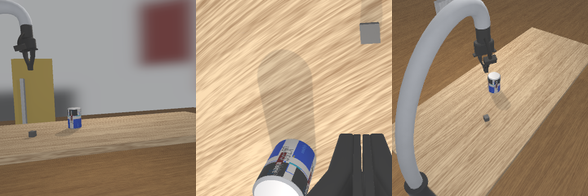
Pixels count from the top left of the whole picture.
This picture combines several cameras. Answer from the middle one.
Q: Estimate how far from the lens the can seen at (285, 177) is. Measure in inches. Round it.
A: about 14 inches
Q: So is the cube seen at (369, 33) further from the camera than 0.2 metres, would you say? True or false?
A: true
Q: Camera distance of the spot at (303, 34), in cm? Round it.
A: about 39 centimetres
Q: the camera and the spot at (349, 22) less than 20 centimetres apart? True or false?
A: false
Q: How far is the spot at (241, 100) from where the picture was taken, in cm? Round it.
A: about 45 centimetres
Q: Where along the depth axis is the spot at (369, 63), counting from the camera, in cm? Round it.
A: about 38 centimetres
